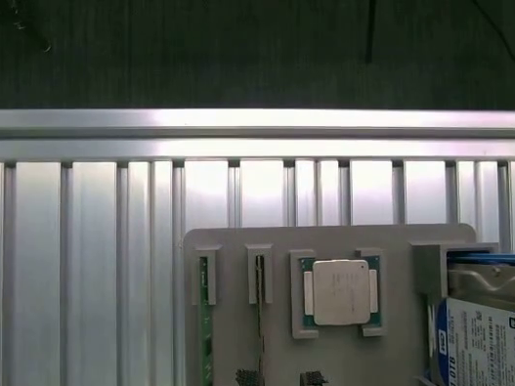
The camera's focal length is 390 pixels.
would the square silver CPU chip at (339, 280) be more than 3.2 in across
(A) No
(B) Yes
(A) No
